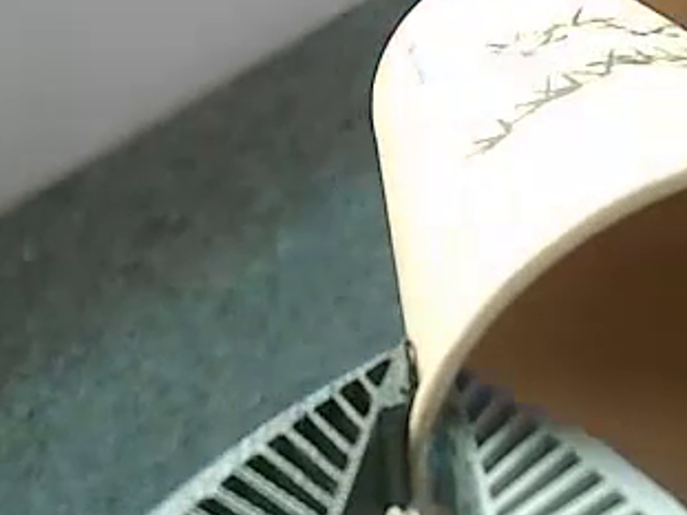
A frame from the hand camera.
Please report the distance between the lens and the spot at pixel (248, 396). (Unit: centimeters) 44 centimeters
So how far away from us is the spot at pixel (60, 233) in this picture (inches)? 21 inches
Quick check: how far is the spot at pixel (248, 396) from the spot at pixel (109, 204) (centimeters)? 14 centimeters
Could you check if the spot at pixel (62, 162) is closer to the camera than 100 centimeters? yes
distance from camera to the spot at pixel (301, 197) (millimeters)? 487 millimeters
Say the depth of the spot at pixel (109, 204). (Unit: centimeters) 52 centimeters
